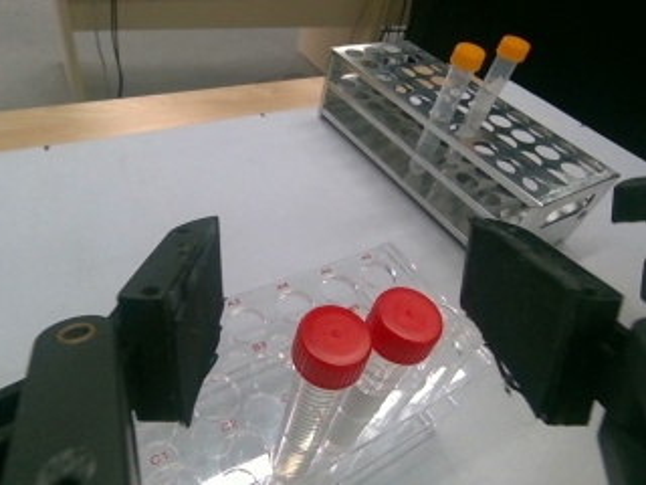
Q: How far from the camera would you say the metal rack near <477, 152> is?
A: 0.317 metres
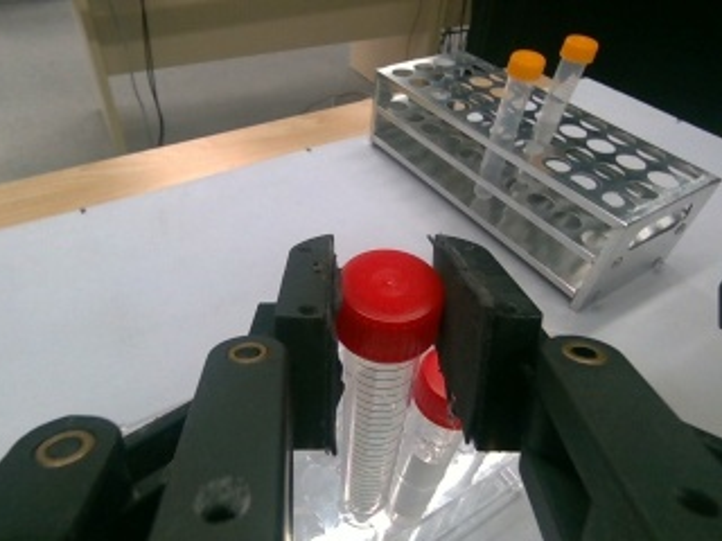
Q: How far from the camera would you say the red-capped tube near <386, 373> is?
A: 0.103 metres
